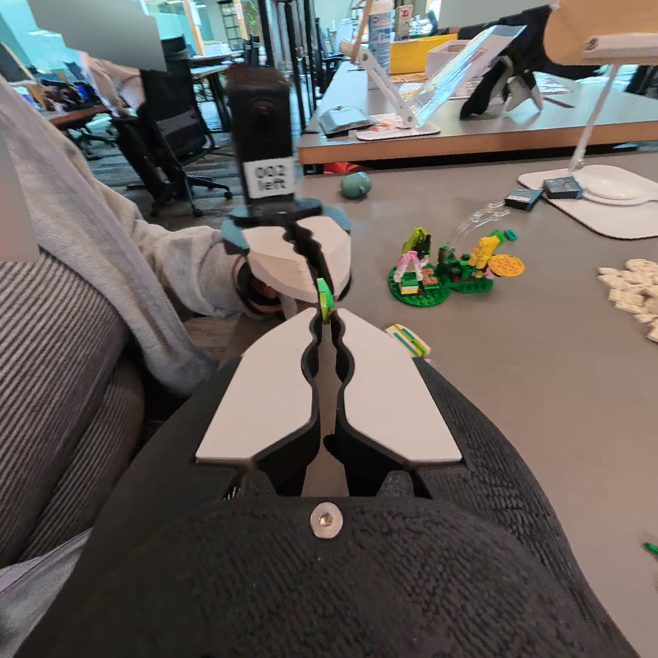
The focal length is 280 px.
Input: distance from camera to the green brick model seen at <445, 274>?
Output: Looks like 0.30 m.
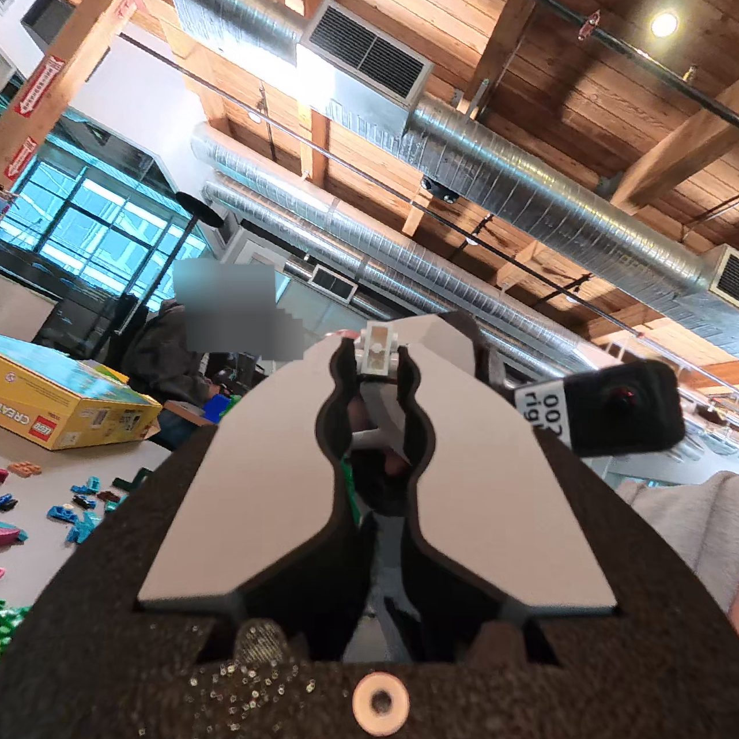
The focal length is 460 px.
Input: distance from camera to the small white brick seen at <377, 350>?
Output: Looks like 0.14 m.
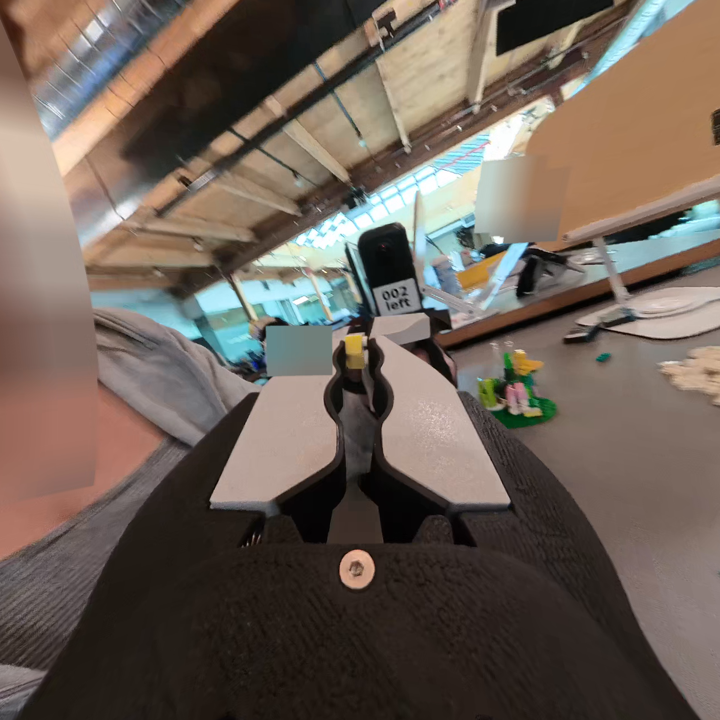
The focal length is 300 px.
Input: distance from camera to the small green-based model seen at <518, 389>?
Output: Looks like 0.34 m.
